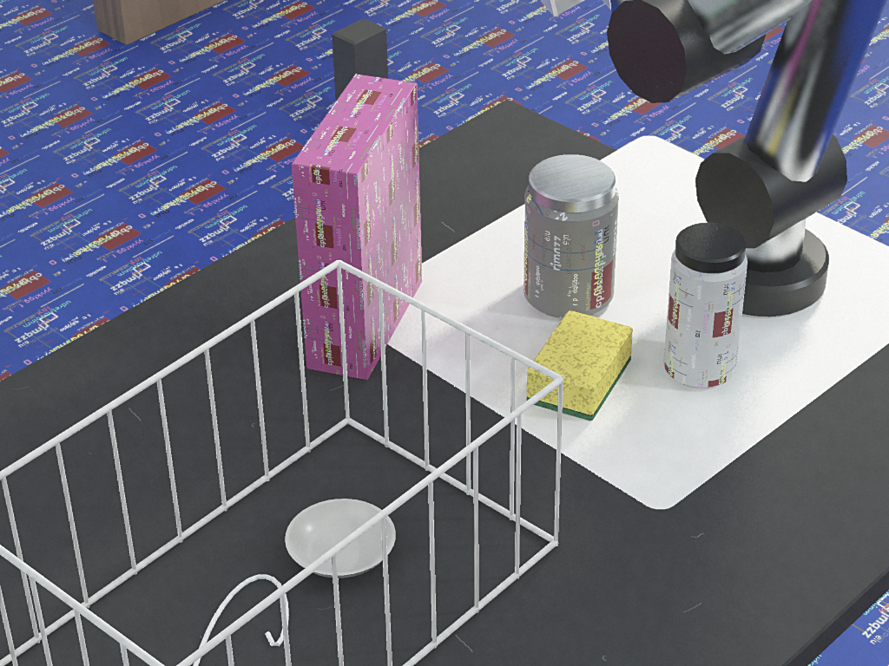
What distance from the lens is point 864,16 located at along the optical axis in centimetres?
154.3

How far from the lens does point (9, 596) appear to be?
147.5cm

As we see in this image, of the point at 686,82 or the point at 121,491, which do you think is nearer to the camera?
the point at 121,491

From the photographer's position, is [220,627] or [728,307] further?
[728,307]

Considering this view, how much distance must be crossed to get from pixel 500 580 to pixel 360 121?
16.45 inches

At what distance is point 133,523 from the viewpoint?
1.540 meters

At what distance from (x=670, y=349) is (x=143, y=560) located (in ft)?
1.633

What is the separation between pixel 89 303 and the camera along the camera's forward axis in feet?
9.593

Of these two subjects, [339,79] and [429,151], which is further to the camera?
[339,79]

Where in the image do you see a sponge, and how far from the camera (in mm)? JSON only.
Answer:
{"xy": [582, 363], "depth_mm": 1636}

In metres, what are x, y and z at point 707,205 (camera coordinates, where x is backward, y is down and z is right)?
(-1.731, -0.117, 0.243)

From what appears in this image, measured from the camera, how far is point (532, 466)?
1.588 meters

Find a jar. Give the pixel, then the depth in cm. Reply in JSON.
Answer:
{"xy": [705, 304], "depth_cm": 160.4}

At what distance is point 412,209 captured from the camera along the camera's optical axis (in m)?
1.726

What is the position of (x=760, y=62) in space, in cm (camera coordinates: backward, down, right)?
(-349.7, -50.5, 59.0)

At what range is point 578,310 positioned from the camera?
68.44 inches

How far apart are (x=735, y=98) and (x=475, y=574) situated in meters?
2.119

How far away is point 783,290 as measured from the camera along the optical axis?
172.9cm

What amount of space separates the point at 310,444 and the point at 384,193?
8.94 inches
